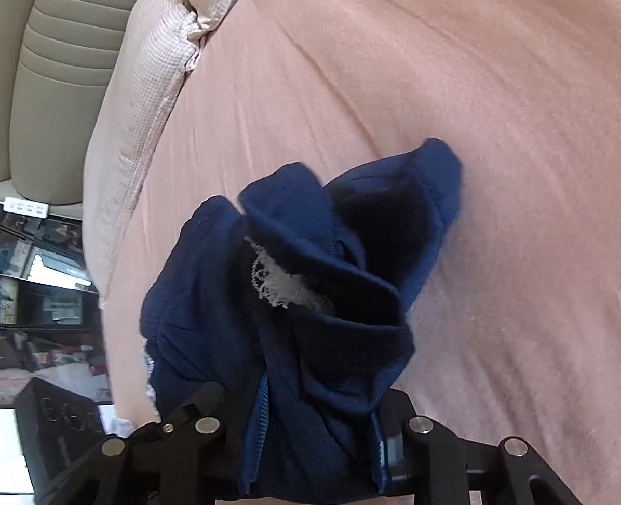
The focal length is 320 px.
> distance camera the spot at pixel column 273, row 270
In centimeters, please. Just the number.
9.7
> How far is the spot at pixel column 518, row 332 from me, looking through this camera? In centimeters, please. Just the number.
7.8
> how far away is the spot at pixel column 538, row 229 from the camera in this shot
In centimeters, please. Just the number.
7.6
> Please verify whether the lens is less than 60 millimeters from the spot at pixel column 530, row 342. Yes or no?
no
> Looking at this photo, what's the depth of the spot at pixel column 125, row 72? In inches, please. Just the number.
15.6
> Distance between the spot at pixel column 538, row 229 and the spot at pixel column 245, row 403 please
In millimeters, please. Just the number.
100
